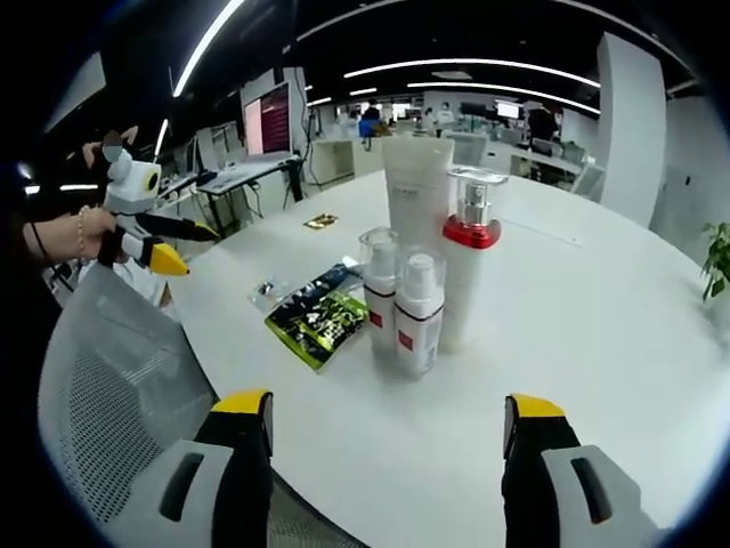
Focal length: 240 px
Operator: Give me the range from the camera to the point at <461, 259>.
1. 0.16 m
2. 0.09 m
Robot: 1. 0.16 m
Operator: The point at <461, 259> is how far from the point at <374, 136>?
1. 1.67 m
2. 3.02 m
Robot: 2. 3.02 m
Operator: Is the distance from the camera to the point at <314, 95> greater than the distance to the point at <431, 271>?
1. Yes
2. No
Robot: 1. Yes
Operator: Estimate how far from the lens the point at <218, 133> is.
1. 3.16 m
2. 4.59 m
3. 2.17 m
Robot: 1. 3.16 m
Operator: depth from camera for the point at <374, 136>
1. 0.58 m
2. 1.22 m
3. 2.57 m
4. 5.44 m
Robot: 3. 2.57 m
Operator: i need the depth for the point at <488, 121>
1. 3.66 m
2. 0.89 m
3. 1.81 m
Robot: 1. 3.66 m
